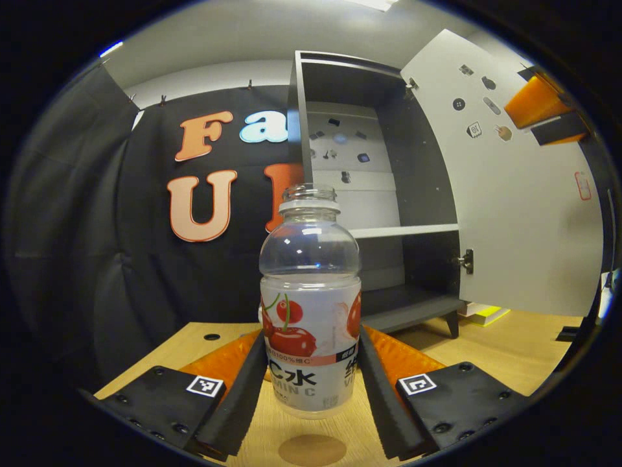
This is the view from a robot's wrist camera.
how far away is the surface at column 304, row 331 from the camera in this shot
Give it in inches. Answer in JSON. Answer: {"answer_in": 3.7}
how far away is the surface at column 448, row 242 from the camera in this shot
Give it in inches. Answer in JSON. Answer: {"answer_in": 16.7}
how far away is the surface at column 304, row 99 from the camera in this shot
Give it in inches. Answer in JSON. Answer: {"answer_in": 13.6}
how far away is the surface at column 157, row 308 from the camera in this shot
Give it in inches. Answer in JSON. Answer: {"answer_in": 26.0}
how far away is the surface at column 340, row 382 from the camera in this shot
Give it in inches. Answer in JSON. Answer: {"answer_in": 3.8}
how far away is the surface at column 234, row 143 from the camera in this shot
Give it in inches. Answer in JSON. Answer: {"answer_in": 30.6}
